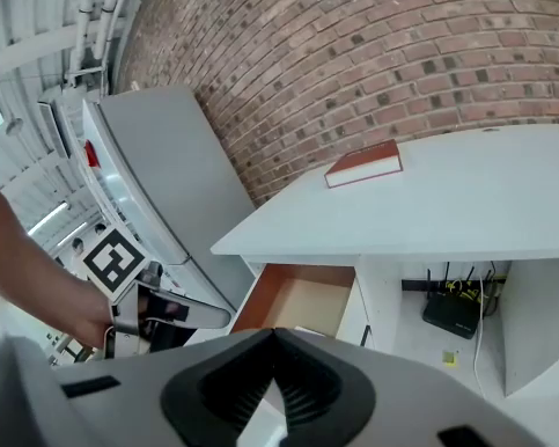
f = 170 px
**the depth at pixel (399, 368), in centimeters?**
Approximately 5 centimeters

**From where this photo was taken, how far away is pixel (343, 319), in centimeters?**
Approximately 27 centimeters

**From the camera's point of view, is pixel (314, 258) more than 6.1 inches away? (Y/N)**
Y

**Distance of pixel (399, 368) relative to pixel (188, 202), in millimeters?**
Approximately 875 millimeters

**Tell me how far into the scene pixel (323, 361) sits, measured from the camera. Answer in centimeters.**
Approximately 6 centimeters

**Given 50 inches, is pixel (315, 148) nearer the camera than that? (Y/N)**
Y

